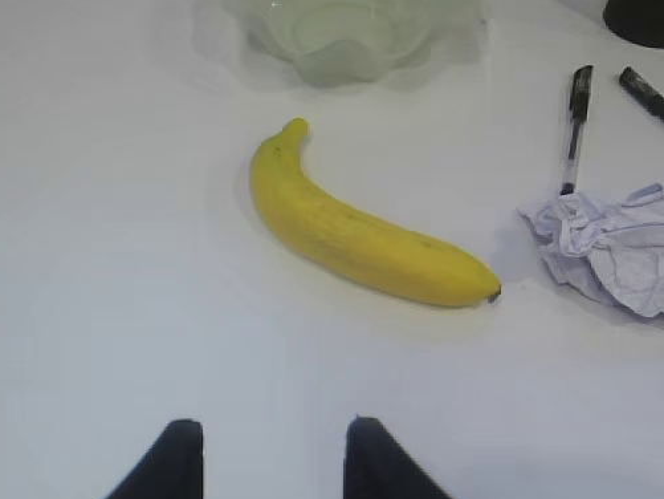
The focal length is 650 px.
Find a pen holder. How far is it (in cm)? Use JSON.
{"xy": [651, 23], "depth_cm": 54.4}
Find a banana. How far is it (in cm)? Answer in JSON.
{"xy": [403, 263], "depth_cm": 38.4}
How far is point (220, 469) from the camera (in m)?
0.347
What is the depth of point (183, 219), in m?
0.452
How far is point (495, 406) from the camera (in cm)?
36.4
